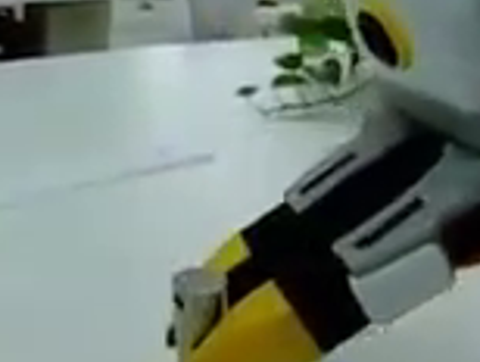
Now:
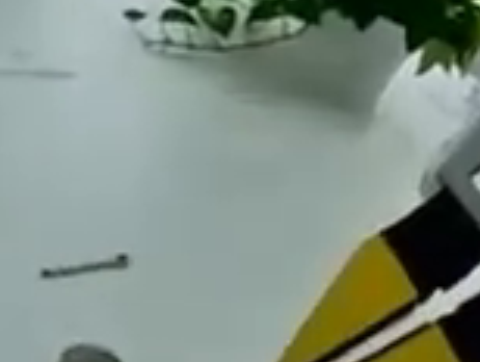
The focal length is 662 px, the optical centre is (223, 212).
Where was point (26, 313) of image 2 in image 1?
hidden
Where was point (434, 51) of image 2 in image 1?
out of view
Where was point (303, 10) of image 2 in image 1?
hidden
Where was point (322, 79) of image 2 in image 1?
hidden
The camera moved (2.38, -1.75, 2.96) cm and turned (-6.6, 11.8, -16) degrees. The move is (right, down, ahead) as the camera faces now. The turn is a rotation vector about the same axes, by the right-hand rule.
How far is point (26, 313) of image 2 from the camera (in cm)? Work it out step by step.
Match in image 1: hidden, so can't triangulate
Depth by eye ≈ 27.9 cm
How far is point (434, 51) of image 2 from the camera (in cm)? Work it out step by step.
Match in image 1: out of view, so can't triangulate
Depth by eye ≈ 86.5 cm
